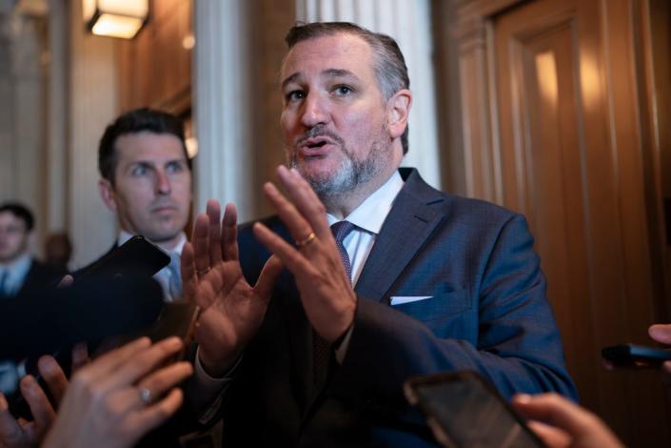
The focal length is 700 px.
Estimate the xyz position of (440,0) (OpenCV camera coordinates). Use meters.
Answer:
(0.52, -1.10, 3.47)

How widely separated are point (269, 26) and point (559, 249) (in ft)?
7.86

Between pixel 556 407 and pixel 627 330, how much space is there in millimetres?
1778

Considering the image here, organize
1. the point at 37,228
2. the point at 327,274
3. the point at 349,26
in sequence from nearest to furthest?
the point at 327,274 → the point at 349,26 → the point at 37,228

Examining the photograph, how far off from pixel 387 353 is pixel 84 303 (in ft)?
1.91

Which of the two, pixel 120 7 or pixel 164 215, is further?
pixel 120 7

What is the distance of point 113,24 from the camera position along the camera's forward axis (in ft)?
14.7

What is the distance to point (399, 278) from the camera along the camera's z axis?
1.79m

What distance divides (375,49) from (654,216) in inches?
45.7

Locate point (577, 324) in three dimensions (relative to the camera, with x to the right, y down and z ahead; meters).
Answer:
(0.96, 0.40, 2.81)

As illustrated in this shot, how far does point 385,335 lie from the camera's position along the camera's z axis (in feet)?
4.49

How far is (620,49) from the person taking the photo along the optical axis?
2.59 meters

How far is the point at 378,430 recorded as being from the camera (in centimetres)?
155

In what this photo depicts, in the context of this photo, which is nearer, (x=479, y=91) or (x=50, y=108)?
(x=479, y=91)

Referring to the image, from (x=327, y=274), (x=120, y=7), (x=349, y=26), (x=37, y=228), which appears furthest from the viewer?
(x=37, y=228)

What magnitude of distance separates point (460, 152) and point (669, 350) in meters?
2.00

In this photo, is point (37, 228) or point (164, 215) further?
point (37, 228)

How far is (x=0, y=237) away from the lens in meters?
5.58

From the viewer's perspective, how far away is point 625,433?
2609 millimetres

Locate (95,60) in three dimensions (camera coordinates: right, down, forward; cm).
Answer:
(-245, -167, 720)

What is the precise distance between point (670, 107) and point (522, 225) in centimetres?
97

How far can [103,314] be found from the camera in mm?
1116

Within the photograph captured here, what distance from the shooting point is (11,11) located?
9.96m
